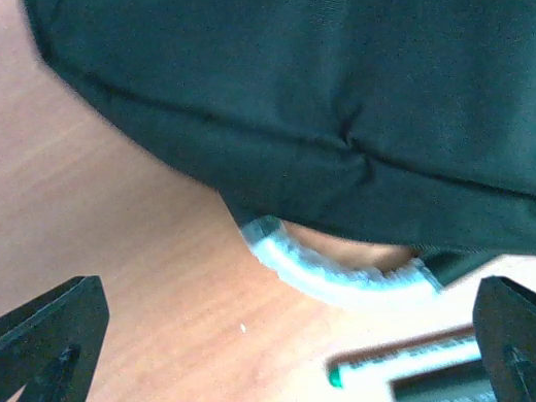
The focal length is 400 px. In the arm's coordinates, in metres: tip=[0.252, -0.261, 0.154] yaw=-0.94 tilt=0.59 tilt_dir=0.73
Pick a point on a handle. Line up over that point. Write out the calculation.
Handle: pixel (323, 270)
Where the gripper would land: (308, 254)
Gap right in the picture ≈ 0.009 m
Gap up in the picture ≈ -0.009 m
Picture right, in the arm's axes = (cos(yaw), sin(yaw)) = (cos(-0.94), sin(-0.94)) = (0.590, -0.808)
Picture up, in the arm's axes = (-sin(yaw), cos(yaw)) = (0.808, 0.590)
Move = gap right × picture right + gap up × picture up = 0.009 × (0.590, -0.808) + (-0.009) × (0.808, 0.590) = (-0.002, -0.013) m
Goal = tip + move = (0.252, -0.261) + (-0.002, -0.013) = (0.250, -0.274) m
Length of the move = √((-0.002)² + (-0.013)²) = 0.013 m
Lined up already (within 0.02 m)? 0.013 < 0.02, so yes
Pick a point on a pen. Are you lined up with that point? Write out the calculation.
Pen: pixel (405, 363)
Where the gripper would land: (308, 254)
Gap right in the picture ≈ 0.053 m
Gap up in the picture ≈ -0.058 m
Picture right, in the arm's axes = (cos(yaw), sin(yaw)) = (cos(-0.94), sin(-0.94)) = (0.590, -0.808)
Picture up, in the arm's axes = (-sin(yaw), cos(yaw)) = (0.808, 0.590)
Move = gap right × picture right + gap up × picture up = 0.053 × (0.590, -0.808) + (-0.058) × (0.808, 0.590) = (-0.016, -0.077) m
Goal = tip + move = (0.252, -0.261) + (-0.016, -0.077) = (0.236, -0.338) m
Length of the move = √((-0.016)² + (-0.077)²) = 0.079 m
Lined up (within 0.02 m)? 0.079 ≥ 0.02, so no
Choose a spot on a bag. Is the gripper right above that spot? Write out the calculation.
Bag: pixel (374, 62)
Where the gripper would land: (308, 254)
Gap right in the picture ≈ 0.031 m
Gap up in the picture ≈ 0.083 m
Picture right, in the arm's axes = (cos(yaw), sin(yaw)) = (cos(-0.94), sin(-0.94)) = (0.590, -0.808)
Picture up, in the arm's axes = (-sin(yaw), cos(yaw)) = (0.808, 0.590)
Move = gap right × picture right + gap up × picture up = 0.031 × (0.590, -0.808) + 0.083 × (0.808, 0.590) = (0.085, 0.024) m
Goal = tip + move = (0.252, -0.261) + (0.085, 0.024) = (0.337, -0.237) m
Length of the move = √(0.085² + 0.024²) = 0.088 m
Lined up (within 0.02 m)? 0.088 ≥ 0.02, so no
